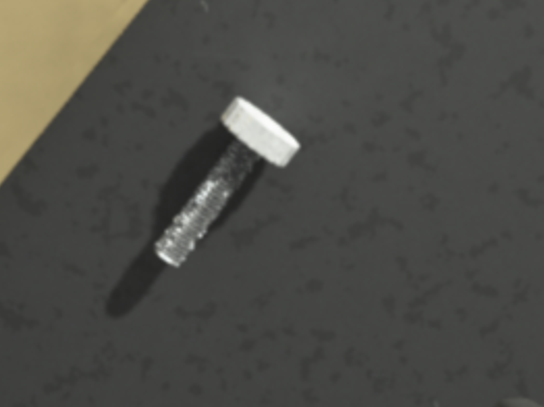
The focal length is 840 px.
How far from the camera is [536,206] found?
0.283 m

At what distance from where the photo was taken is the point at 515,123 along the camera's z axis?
10.82 inches

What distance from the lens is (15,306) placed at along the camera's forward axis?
0.917 feet

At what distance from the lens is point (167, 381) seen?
11.47 inches

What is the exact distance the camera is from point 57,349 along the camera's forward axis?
0.935ft

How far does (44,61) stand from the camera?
256 mm

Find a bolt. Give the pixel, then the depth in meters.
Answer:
(227,175), 0.257 meters

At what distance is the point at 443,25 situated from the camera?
26.5 centimetres
